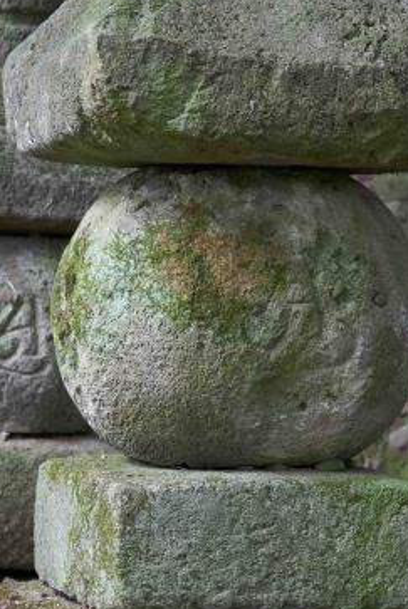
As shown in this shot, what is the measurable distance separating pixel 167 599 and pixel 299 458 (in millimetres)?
415

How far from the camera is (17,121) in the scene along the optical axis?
4072mm

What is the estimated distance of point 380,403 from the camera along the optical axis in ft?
12.6

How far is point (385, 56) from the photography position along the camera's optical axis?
11.7 feet

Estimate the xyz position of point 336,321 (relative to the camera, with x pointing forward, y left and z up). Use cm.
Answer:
(374, -27, -3)

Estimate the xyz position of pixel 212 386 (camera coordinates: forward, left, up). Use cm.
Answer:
(367, -2, -17)

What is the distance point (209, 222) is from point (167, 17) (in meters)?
0.46

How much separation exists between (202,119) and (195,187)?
293 mm

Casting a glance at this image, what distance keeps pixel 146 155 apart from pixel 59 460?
78cm

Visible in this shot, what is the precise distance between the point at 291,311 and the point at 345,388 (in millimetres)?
209

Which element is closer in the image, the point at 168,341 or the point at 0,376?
the point at 168,341

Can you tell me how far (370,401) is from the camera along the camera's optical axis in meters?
3.81

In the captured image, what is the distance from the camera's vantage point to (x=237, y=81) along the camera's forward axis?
11.5 feet

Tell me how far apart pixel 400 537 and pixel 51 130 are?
111 cm

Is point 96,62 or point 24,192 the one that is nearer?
point 96,62

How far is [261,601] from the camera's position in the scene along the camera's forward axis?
3.69 m

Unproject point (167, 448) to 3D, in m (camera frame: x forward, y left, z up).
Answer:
(3.76, 0.08, -0.30)

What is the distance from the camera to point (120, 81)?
348 cm

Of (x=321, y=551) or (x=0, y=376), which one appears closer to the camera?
(x=321, y=551)

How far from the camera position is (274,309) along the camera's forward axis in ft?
12.1

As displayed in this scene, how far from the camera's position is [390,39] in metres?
3.60
